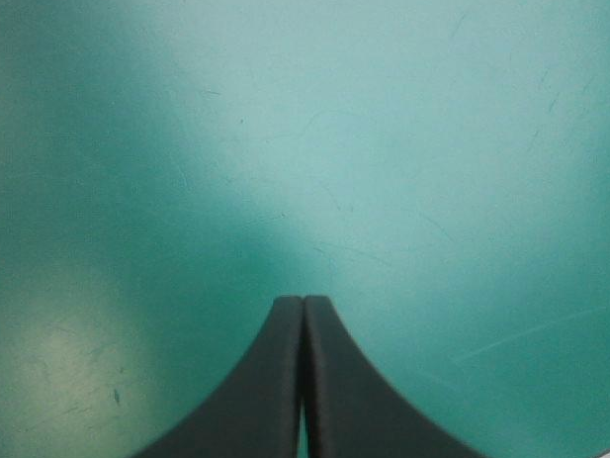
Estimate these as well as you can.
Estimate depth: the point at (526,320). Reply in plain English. Close to 0.321 m.
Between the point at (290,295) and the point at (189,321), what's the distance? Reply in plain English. Best guess: 0.064 m.
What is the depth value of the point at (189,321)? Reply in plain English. 0.305 m.
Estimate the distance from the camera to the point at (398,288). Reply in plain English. The camera is 0.315 m from the point at (398,288).
